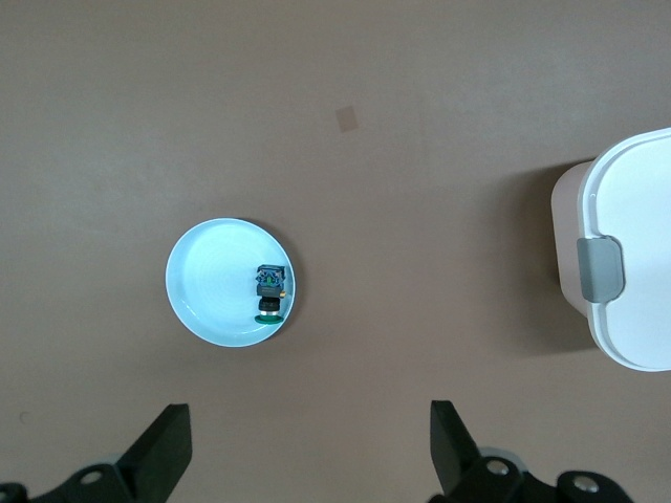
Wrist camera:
Question: Depth to the spot at pixel (117, 104), please. Report lengths in meters. No need to be exact. Digits only.
Answer: 0.55

Question: Compute the depth of the spot at pixel (534, 52) in camera coordinates. Report lengths in meters. No need to be exact. Digits only.
Answer: 0.50

Question: Find the real distance, not the image one, between the spot at pixel (232, 220) and the spot at pixel (31, 70). Report lengths in meters. No need to be exact. Digits only.
Answer: 0.35

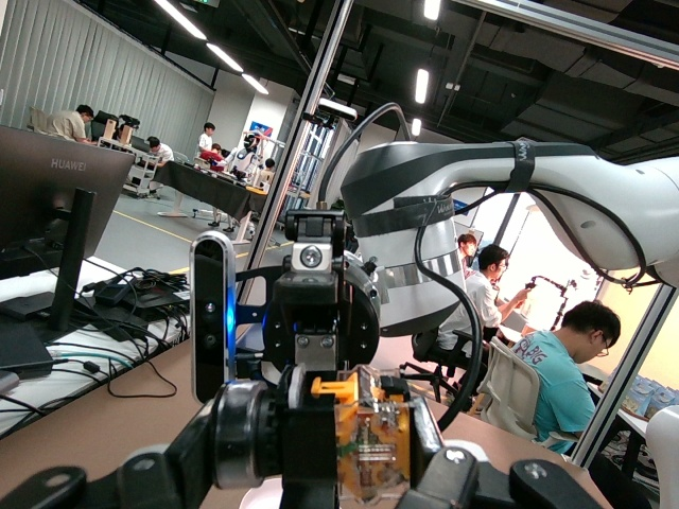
Question: Depth to the spot at pixel (413, 274), please. Report lengths in meters. No need to be exact. Digits only.
Answer: 0.42

Question: Compute the depth of the spot at pixel (51, 240) in camera coordinates. Report lengths in meters. No need to be exact. Digits only.
Answer: 0.97

Question: Find the real distance, not the image one, between the spot at pixel (42, 240) and the spot at pixel (51, 240). Report lengths in meters. No need to be exact. Digits only.
Answer: 0.03

